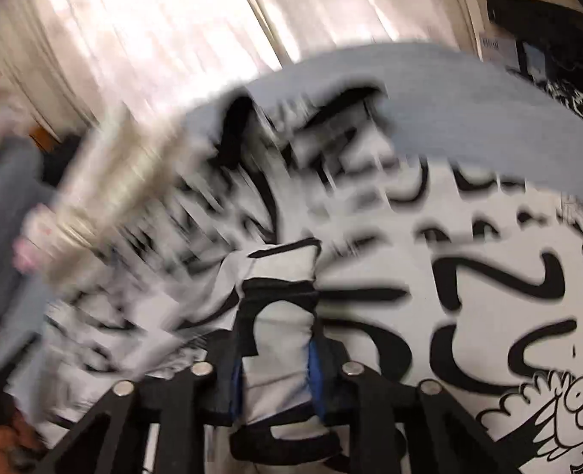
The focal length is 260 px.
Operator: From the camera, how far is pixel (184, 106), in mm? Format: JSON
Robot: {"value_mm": 1086}
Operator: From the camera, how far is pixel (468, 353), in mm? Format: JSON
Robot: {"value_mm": 115}
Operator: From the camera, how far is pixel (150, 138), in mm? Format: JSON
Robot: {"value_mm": 359}
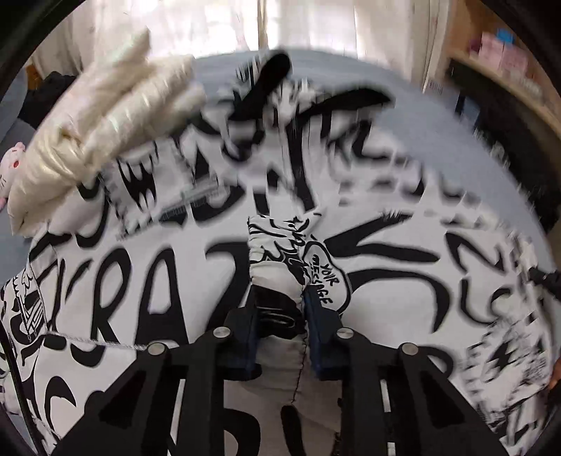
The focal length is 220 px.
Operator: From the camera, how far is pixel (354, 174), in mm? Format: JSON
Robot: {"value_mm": 216}
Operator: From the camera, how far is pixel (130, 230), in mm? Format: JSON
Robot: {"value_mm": 168}
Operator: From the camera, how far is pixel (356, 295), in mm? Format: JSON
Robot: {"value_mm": 150}
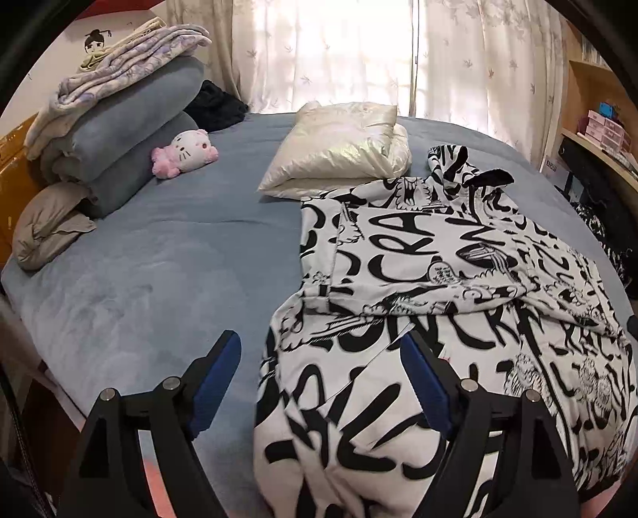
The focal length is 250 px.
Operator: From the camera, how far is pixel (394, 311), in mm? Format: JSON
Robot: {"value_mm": 269}
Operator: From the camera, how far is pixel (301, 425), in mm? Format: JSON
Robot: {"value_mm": 171}
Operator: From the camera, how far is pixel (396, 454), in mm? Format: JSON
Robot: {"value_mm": 151}
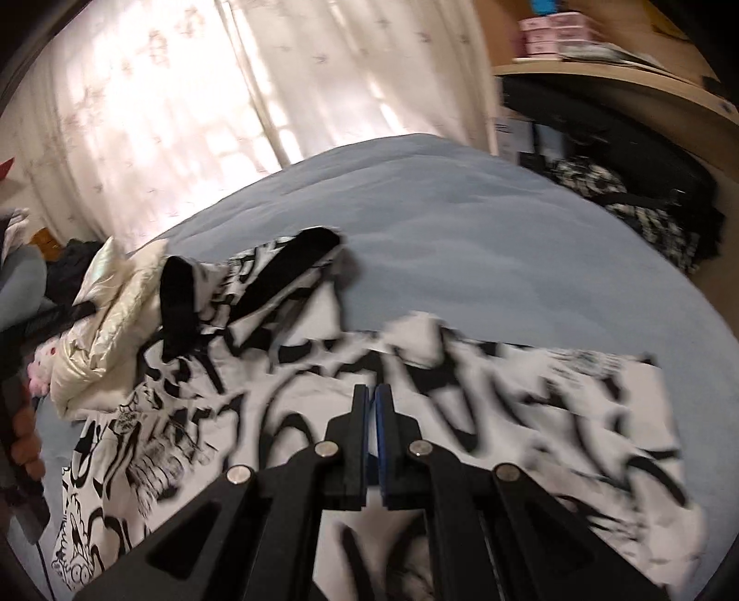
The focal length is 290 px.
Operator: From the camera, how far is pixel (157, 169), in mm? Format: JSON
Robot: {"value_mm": 848}
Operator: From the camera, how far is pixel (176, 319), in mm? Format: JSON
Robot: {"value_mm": 274}
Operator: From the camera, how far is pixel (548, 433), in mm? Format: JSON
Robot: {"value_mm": 139}
